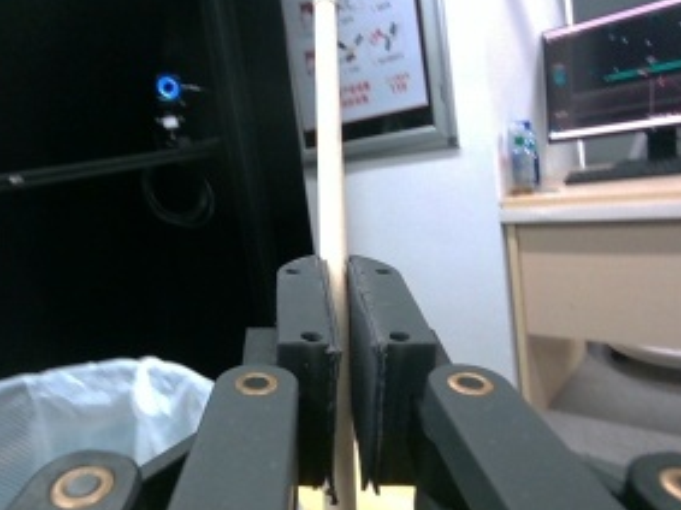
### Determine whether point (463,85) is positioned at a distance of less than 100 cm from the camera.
No

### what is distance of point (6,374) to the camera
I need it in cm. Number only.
127

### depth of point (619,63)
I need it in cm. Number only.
162

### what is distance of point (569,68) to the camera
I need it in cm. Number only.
170

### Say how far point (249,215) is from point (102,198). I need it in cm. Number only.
46

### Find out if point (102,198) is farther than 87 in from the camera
No

